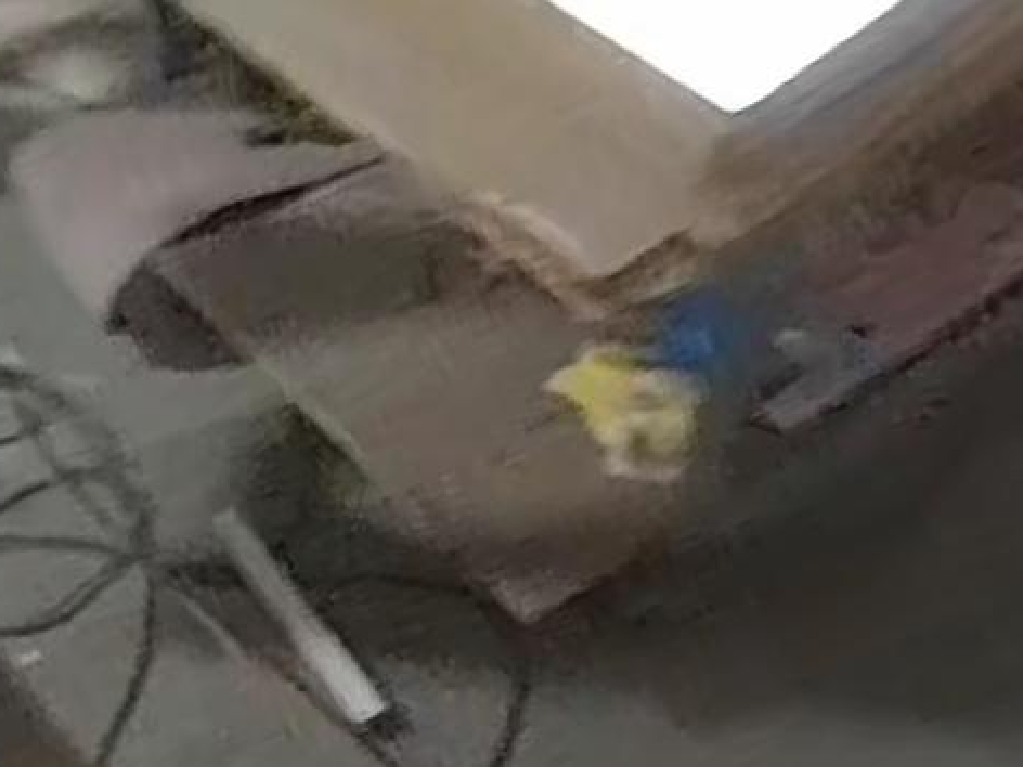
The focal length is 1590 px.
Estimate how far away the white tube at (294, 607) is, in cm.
167.1
